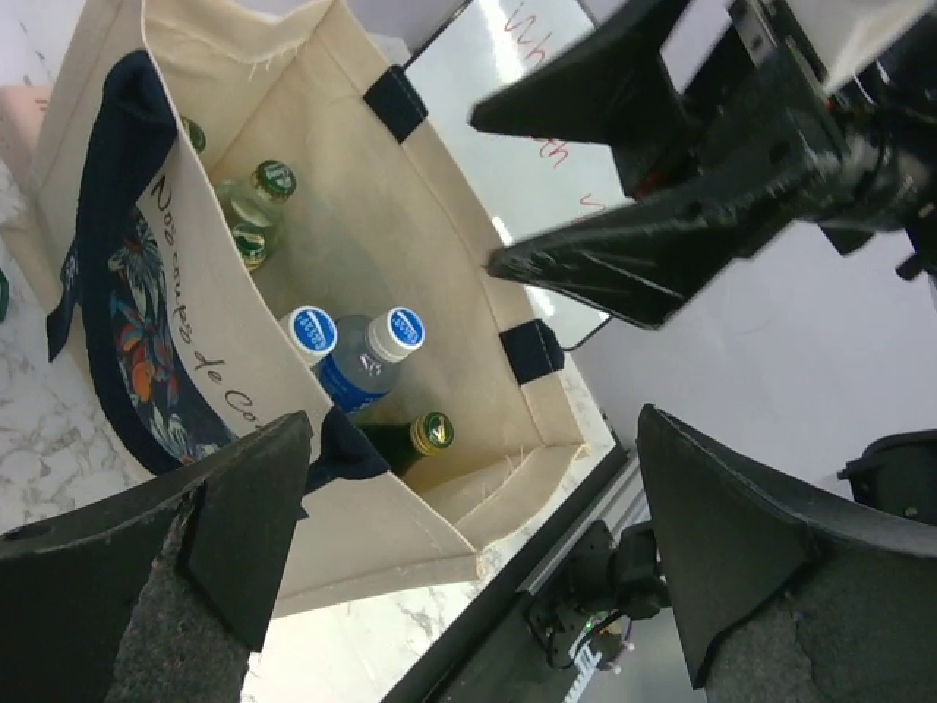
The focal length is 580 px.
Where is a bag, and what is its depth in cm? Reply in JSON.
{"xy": [193, 365], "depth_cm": 29.8}
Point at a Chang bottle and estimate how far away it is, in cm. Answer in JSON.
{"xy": [252, 201], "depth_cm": 38.9}
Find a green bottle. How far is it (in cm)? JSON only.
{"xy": [407, 443], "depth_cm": 38.1}
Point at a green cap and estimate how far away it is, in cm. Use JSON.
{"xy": [274, 176], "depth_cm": 38.2}
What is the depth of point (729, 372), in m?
0.82
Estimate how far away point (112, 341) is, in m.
0.30
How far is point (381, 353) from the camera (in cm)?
36.1
